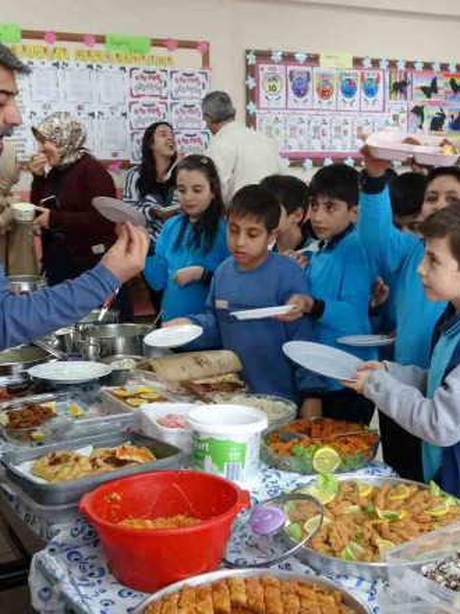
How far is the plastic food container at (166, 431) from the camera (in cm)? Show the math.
Edge pixels: (140, 429), (191, 429)
Actual span ≈ 11.4 cm
Apparent span = 191 − 140 = 51 px
Focal length ≈ 790 px
Distance from the camera = focal length × actual span ÷ apparent span = 790 × 11.4 ÷ 51 = 176.6 cm
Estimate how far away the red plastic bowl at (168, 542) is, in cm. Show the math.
Edge pixels: (77, 507), (249, 507)
Actual span ≈ 28.1 cm
Apparent span = 249 − 77 = 172 px
Distance from the camera = focal length × actual span ÷ apparent span = 790 × 28.1 ÷ 172 = 129.1 cm
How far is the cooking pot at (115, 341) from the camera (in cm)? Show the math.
Edge pixels: (79, 332), (152, 327)
Actual span ≈ 24.5 cm
Apparent span = √((152 − 79)² + (332 − 327)²) = 73 px
Distance from the camera = focal length × actual span ÷ apparent span = 790 × 24.5 ÷ 73 = 265.1 cm
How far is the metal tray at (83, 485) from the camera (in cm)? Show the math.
Edge pixels: (12, 483), (185, 454)
Actual span ≈ 35.3 cm
Apparent span = √((185 − 12)² + (483 − 454)²) = 175 px
Distance from the camera = focal length × actual span ÷ apparent span = 790 × 35.3 ÷ 175 = 159.4 cm
